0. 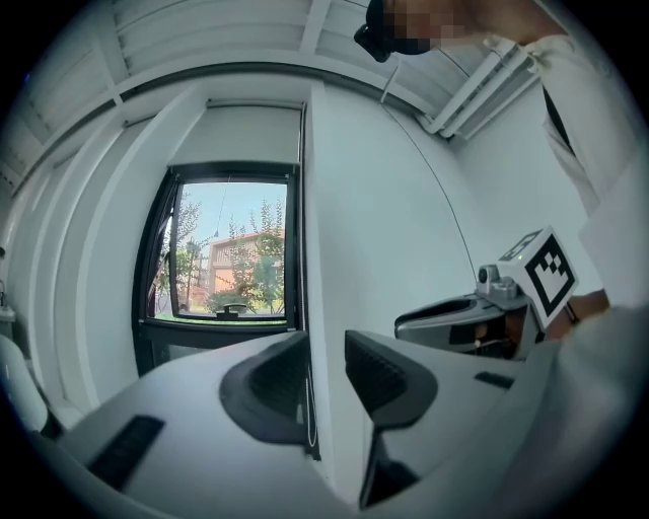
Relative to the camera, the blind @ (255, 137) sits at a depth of 695 millimetres.
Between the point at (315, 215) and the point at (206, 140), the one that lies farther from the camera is the point at (206, 140).
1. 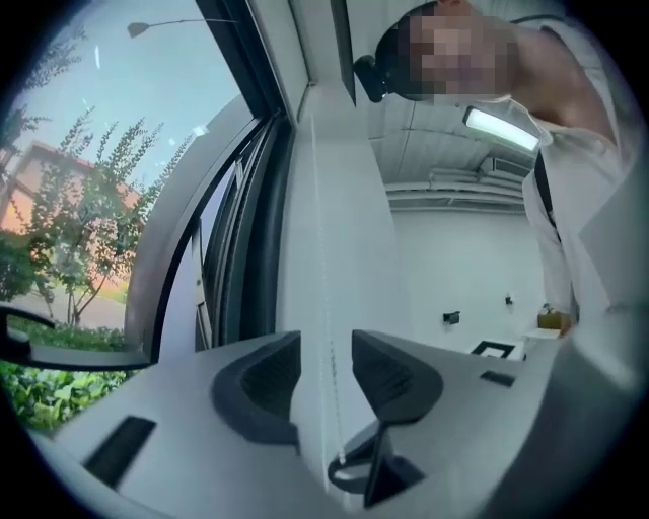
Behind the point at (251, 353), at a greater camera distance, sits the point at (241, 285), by 153 millimetres.
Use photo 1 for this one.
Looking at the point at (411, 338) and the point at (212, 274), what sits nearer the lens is the point at (411, 338).
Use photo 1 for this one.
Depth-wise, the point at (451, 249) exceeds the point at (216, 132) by 1441 millimetres.
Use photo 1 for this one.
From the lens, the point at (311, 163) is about 369 millimetres away.
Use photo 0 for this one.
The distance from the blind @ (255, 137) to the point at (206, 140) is 292 millimetres.
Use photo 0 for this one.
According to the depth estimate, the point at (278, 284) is 798 millimetres from the camera.
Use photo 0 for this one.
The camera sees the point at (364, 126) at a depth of 660 millimetres.
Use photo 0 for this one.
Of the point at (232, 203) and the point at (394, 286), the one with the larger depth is the point at (232, 203).
